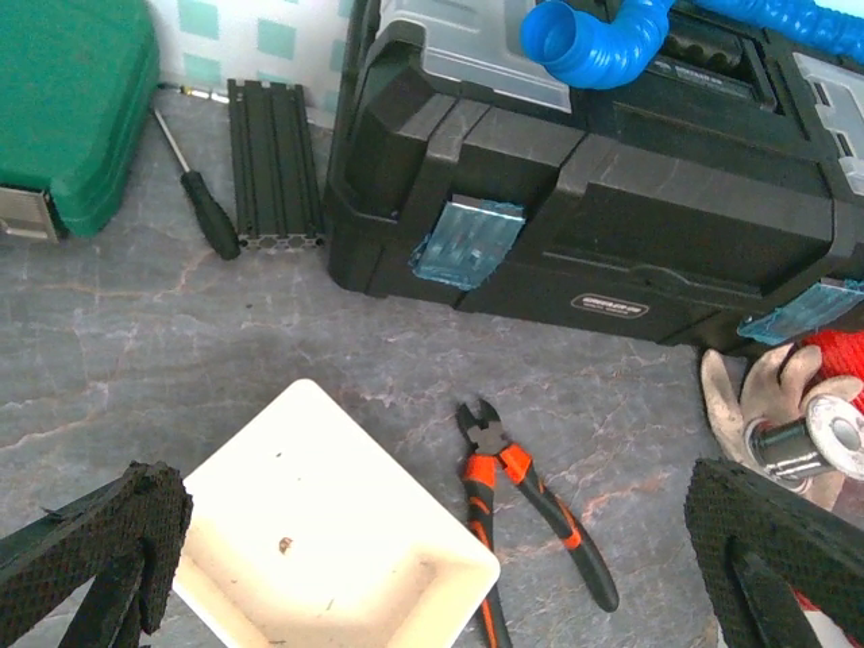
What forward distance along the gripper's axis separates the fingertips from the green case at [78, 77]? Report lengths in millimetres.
I'd say 311 mm.
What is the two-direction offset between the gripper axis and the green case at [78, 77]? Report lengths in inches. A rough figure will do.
The gripper should go 10 in to the left and 3 in up.
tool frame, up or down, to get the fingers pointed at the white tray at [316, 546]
For pointing at the white tray at [316, 546], the required vertical shift in gripper coordinates is down.
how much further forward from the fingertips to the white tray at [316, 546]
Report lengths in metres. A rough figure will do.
0.15 m more.
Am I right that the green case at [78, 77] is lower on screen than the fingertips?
No.
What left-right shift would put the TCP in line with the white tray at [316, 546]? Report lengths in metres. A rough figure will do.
0.08 m to the left or so.
